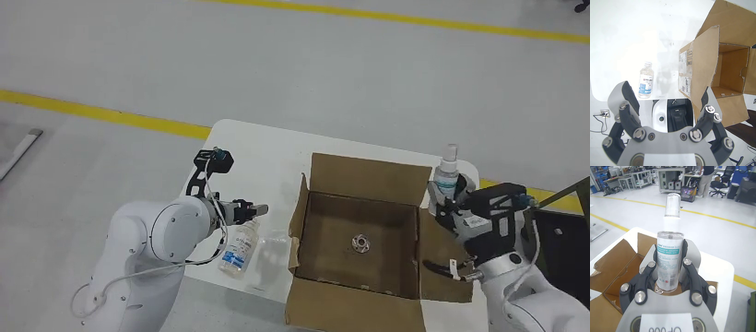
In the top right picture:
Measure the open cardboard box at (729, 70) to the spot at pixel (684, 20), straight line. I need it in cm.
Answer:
38.5
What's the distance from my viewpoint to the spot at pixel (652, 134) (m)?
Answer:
0.060
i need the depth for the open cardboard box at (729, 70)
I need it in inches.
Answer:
17.9
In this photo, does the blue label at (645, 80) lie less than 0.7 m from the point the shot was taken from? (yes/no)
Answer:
yes
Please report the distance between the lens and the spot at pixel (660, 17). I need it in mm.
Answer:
362
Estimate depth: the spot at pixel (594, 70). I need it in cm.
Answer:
32.4
